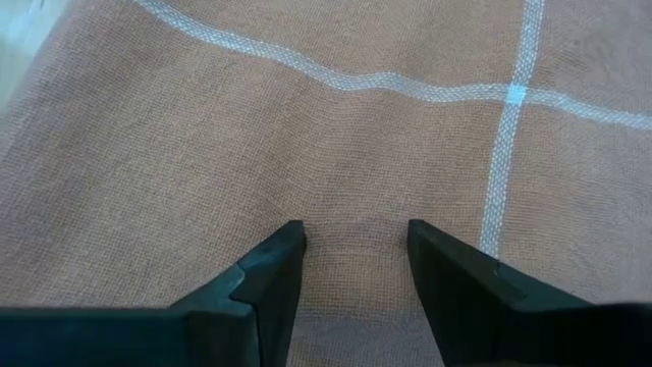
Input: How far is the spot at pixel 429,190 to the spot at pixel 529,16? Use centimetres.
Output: 8.5
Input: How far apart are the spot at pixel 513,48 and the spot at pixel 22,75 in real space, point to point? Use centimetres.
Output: 17.4
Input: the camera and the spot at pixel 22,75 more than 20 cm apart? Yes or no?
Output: no
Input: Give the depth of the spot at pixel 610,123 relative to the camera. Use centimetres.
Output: 12.4
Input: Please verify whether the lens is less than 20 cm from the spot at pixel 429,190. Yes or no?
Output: yes
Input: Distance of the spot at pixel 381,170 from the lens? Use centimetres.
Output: 11.5
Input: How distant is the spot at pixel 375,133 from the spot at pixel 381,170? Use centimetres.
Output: 1.4
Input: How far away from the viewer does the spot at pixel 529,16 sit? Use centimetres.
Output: 13.2
